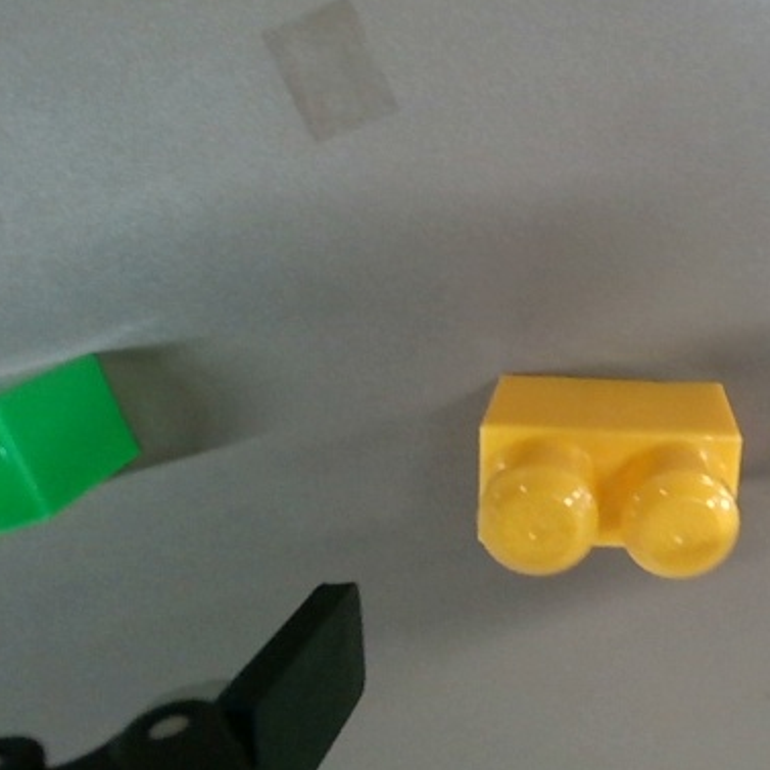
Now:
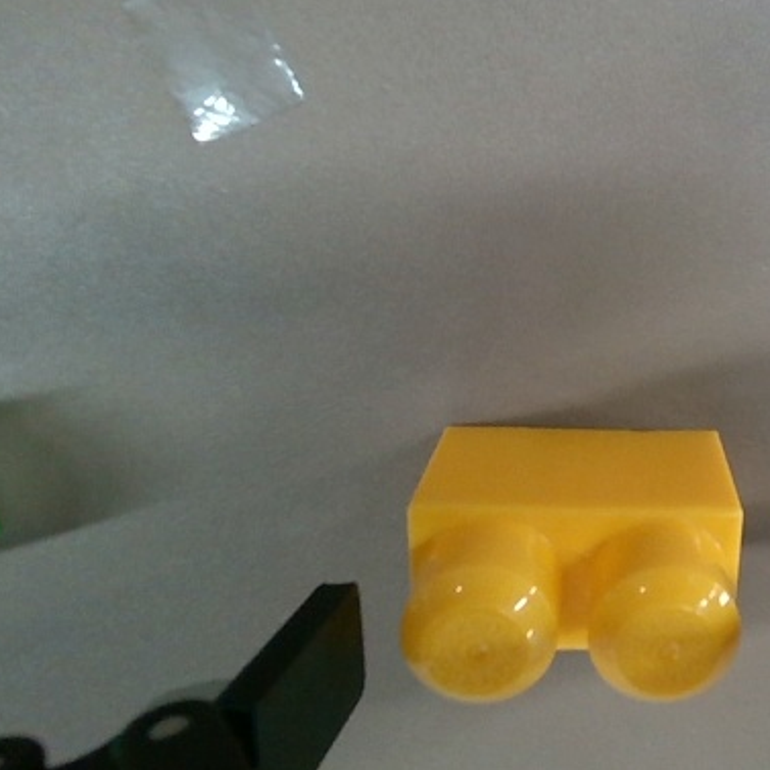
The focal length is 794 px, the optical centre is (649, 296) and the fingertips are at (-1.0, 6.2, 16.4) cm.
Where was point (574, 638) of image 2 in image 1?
[607, 533]
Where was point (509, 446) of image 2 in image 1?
[554, 389]
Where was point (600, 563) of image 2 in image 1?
[628, 473]
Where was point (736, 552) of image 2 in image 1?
[736, 469]
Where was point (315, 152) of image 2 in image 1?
[406, 150]
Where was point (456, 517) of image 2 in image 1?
[516, 436]
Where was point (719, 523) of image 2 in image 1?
[722, 446]
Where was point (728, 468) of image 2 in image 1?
[730, 409]
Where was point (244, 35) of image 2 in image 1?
[354, 58]
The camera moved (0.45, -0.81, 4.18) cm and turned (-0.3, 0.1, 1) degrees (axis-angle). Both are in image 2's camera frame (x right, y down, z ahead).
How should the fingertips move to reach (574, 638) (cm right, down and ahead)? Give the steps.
Same point in image 1: (607, 533)
Lens distortion: small
Corrected for the turn = (607, 533) rotated by (0.3, -0.1, -1) degrees = (610, 529)
Parallax in y = 529 - 638 = -109 px
Pixels from centre = 529 - 296 = 233 px
Depth = (focal length * move down - pixels from centre * move ahead) / parallax = (794 * (-0.81) - 233 * 4.18) / (-109) = (-643.14 - 973.94) / (-109) = -1617.08 / (-109) = 14.8 cm
Right of the camera = (x - centre x) * depth / focal length = (574 - 649) * 14.8 / 794 = -1.4 cm
Down from the camera = (y - centre y) * depth / focal length = (638 - 296) * 14.8 / 794 = 6.4 cm
From the fingertips = (right, down, depth) - fingertips = (-1.4, 6.4, 14.8) - (-1.0, 6.2, 16.4) = (-0.4, 0.2, -1.6) cm
Between the fingers? yes
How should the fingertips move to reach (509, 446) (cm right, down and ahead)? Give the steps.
Same point in image 1: (554, 389)
Lens distortion: small
Corrected for the turn = (554, 389) rotated by (0.3, -0.1, -1) degrees = (554, 386)
Parallax in y = 386 - 446 = -60 px
Pixels from centre = 386 - 296 = 90 px
Depth = (focal length * move down - pixels from centre * move ahead) / parallax = (794 * (-0.81) - 90 * 4.18) / (-60) = (-643.14 - 376.2) / (-60) = -1019.34 / (-60) = 17.0 cm
Right of the camera = (x - centre x) * depth / focal length = (509 - 649) * 17.0 / 794 = -3.0 cm
Down from the camera = (y - centre y) * depth / focal length = (446 - 296) * 17.0 / 794 = 3.2 cm
From the fingertips = (right, down, depth) - fingertips = (-3.0, 3.2, 17.0) - (-1.0, 6.2, 16.4) = (-2.0, -3.0, 0.6) cm
Between the fingers? no
